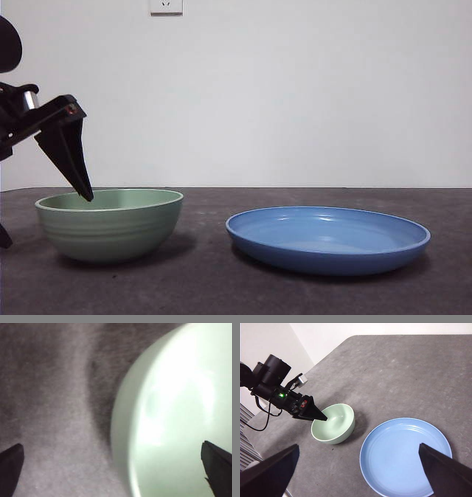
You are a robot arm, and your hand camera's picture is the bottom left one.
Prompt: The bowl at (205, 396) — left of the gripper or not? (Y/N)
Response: N

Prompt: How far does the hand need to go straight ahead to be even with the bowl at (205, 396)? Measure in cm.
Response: 7.0cm

